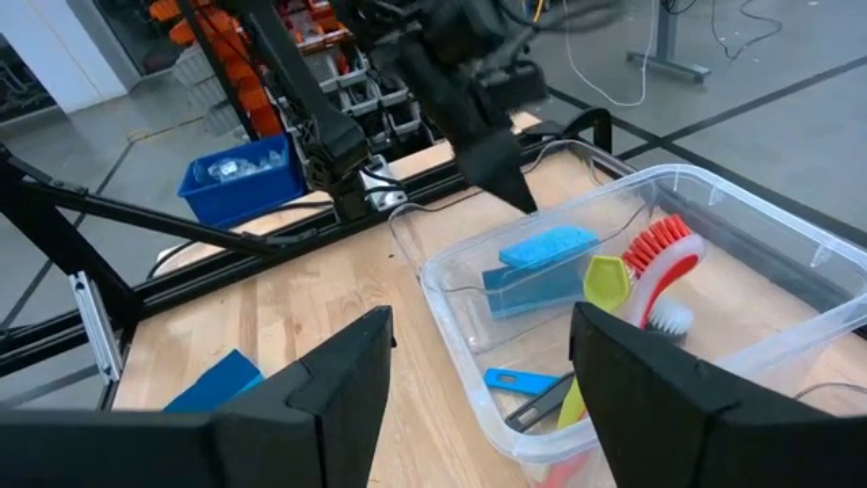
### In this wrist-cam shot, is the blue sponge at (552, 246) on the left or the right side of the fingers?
The blue sponge at (552, 246) is positioned to the gripper's right.

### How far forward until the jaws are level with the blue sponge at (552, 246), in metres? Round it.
To be level with the blue sponge at (552, 246), the gripper must still advance 0.28 m.

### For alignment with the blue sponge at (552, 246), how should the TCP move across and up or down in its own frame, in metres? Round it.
To line the gripper up with the blue sponge at (552, 246) in its own frame, it should move 0.09 m right and 0.08 m down.

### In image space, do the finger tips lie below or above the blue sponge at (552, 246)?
In the photo, the finger tips are below the blue sponge at (552, 246).

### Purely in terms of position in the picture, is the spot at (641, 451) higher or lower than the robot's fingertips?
The spot at (641, 451) is lower in the picture.

